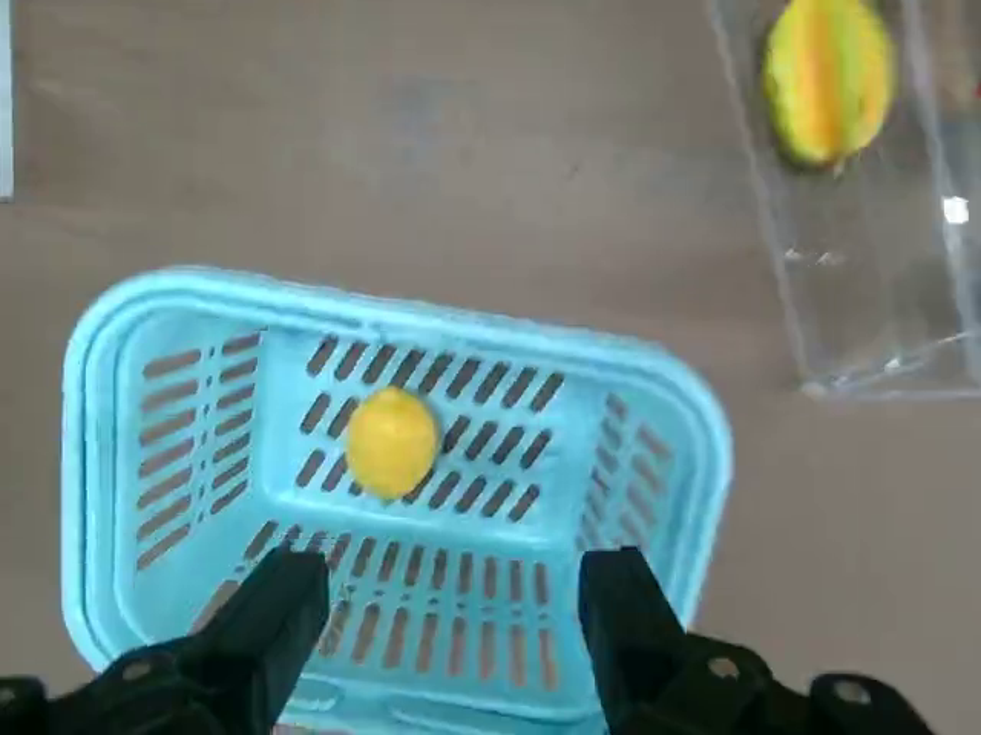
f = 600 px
- Tell me if the yellow fruit at <393, 435> is wider than 0.2 m. Format: JSON
- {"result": false}
- Range to the yellow fruit at <393, 435> in m? Round it. Format: JSON
- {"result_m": 0.41}
- Please tell me the depth of the light-blue basket as seen from the camera. Give it in m. Round it. Format: JSON
- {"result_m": 0.38}
